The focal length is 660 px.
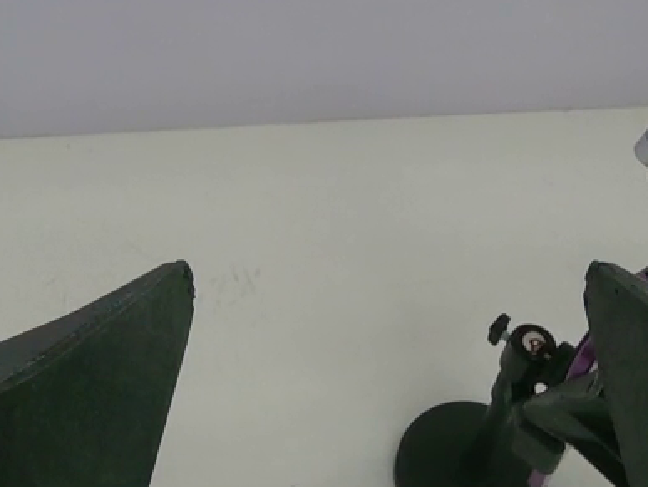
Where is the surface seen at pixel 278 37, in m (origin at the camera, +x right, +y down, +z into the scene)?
(-0.048, -0.219, 0.695)

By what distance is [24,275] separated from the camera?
615 mm

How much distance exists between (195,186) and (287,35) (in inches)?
7.35

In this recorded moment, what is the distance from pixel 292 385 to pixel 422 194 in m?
0.264

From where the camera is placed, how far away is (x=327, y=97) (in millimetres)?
760

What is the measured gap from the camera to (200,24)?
0.674 m

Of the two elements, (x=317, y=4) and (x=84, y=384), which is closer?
(x=84, y=384)

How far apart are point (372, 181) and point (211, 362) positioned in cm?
26.8

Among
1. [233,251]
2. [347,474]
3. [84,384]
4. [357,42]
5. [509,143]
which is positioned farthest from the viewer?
[509,143]

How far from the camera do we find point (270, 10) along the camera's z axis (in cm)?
67.3

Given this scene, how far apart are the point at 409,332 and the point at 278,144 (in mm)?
286

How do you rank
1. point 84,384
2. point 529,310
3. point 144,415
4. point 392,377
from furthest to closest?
1. point 529,310
2. point 392,377
3. point 144,415
4. point 84,384

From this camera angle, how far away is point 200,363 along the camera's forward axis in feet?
1.824

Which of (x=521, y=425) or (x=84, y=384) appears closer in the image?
(x=84, y=384)

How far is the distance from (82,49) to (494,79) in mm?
459

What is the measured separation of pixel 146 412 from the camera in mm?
131

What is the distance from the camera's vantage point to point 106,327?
113 millimetres

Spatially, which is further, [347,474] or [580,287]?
[580,287]

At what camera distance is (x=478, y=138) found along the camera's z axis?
0.771 meters

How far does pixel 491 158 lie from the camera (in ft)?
2.451

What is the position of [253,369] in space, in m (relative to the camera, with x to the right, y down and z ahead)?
(-0.056, 0.102, 0.552)

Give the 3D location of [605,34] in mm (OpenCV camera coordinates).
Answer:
(337, -251, 742)

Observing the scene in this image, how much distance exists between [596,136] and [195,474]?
59.9 cm
